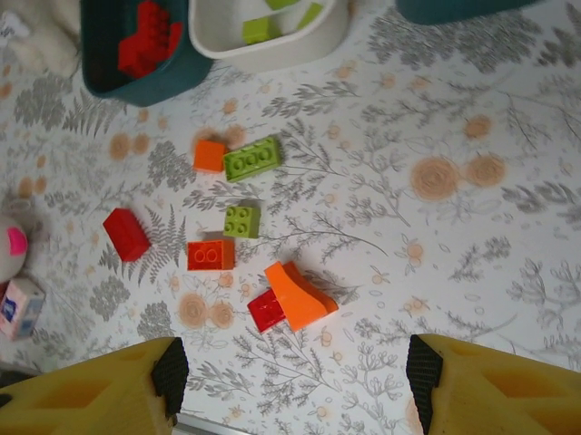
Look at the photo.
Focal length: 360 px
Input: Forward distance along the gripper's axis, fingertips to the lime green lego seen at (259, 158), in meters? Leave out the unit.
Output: 0.297
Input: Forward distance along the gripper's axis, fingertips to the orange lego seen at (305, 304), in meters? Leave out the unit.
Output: 0.183
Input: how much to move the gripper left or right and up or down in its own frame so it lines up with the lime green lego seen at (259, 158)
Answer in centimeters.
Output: left: 3.5, then down: 3.0
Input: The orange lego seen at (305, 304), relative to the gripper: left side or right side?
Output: right
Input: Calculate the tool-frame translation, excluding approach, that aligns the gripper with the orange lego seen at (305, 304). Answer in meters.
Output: right: 0.011, then down: 0.131
